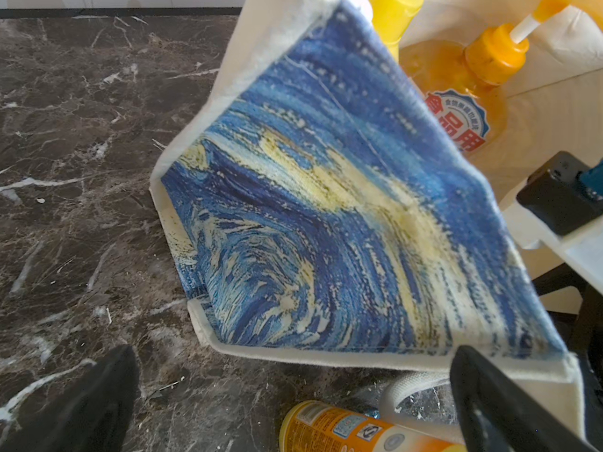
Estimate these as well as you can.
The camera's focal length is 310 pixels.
If the camera were centred on the yellow dish soap bottle at (457, 75) and should pan to centre the big yellow bottle at (326, 435), which pan direction would be an error, right or left?
Answer:
right
If you walked around to the far side and faced the camera, would the yellow dish soap bottle at (457, 75) be on your left or right relative to the big yellow bottle at (326, 435)?
Answer:
left
